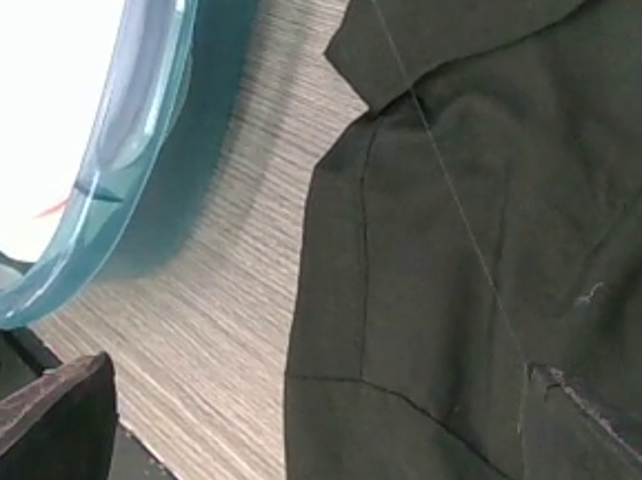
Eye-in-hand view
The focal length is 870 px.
Prompt: which one is more distant the spot at pixel (67, 432) or the spot at pixel (27, 341)
Answer in a sentence.
Response: The spot at pixel (27, 341), it's more distant.

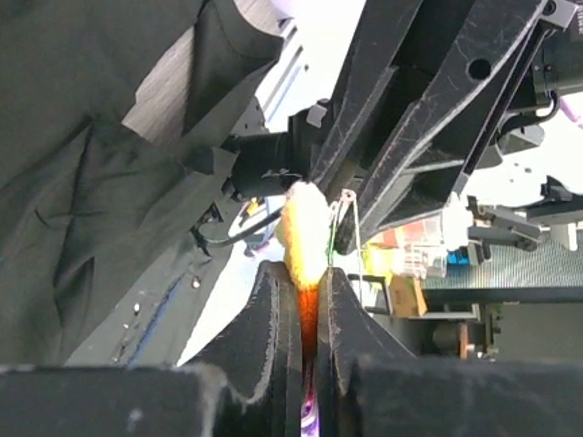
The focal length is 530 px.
Prompt: which one is more distant the spot at pixel (355, 312) or the spot at pixel (217, 217)
Answer in a sentence.
Response: The spot at pixel (217, 217), it's more distant.

